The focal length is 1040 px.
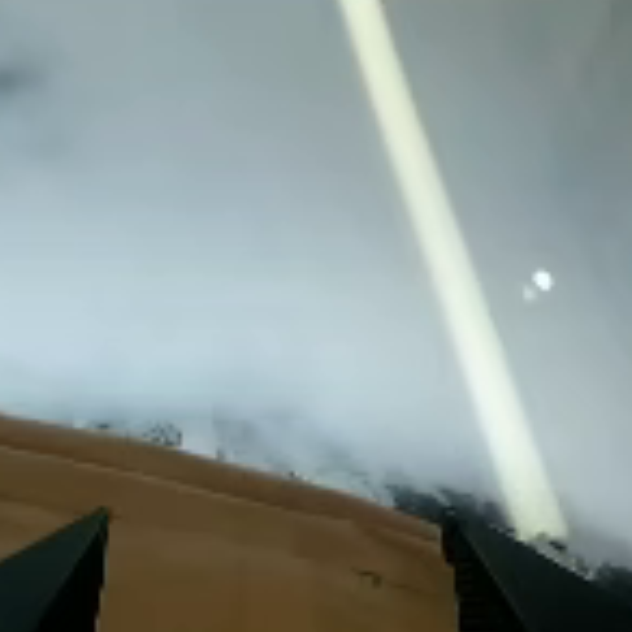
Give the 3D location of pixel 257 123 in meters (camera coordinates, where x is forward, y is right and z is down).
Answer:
(0.696, -0.039, -0.128)

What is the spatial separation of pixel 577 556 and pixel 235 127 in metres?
0.34

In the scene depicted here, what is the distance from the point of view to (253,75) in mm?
719

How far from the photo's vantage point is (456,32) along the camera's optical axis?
0.85m

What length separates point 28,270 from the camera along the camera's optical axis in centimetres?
56.3

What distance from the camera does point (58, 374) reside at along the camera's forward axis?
1.765 ft

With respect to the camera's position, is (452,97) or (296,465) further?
(452,97)

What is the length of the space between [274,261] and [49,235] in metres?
0.14

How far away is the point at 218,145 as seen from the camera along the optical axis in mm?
671

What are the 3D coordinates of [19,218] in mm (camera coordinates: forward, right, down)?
(577, -166, -55)

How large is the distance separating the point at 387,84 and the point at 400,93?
1.1 cm

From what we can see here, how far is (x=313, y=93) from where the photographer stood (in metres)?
0.74

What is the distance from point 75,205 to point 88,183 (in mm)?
19

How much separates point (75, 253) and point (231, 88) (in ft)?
0.61

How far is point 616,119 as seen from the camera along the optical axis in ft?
2.86

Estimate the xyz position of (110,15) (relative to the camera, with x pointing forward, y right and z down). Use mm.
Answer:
(690, -136, -199)

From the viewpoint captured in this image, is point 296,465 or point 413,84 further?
point 413,84

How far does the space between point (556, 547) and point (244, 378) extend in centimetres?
21.2

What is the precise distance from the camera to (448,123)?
30.74 inches

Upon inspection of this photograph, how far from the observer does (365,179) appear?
0.71 metres

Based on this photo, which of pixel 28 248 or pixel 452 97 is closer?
pixel 28 248
